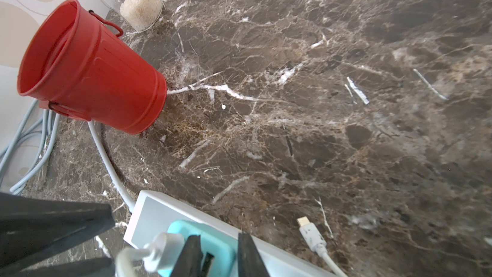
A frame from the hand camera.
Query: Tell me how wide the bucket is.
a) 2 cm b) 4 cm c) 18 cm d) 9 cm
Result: d
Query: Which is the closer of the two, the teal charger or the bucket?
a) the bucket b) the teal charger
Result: b
